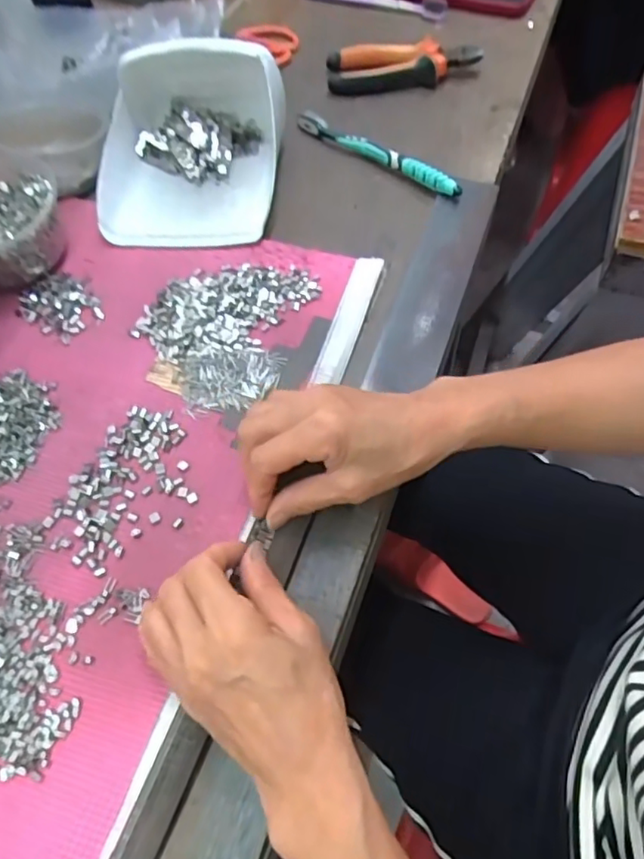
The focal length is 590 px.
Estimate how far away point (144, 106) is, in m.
0.470
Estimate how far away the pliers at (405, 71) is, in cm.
60.0
